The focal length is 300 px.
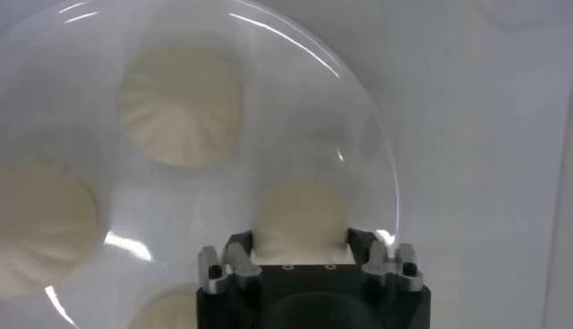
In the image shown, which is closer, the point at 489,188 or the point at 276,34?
the point at 276,34

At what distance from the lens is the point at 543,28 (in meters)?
0.28

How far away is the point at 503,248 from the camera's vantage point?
292 millimetres

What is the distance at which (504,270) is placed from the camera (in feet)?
0.97

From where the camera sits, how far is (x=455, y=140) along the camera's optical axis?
0.27 m

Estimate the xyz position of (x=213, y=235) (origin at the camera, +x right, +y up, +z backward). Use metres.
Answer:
(-0.057, -0.050, -0.223)

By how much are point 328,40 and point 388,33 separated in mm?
54

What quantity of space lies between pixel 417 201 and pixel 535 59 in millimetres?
180

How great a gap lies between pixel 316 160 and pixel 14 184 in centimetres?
19.8

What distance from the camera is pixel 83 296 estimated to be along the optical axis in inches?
8.22

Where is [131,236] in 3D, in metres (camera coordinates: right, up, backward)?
(-0.114, -0.048, -0.211)

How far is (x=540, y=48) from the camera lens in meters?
0.28

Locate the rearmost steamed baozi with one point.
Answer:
(303,217)

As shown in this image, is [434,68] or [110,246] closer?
[110,246]

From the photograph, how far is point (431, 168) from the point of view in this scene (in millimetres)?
266

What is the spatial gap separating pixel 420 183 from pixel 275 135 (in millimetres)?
140

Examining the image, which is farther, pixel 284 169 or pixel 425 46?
pixel 425 46

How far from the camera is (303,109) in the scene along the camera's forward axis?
22.2 centimetres
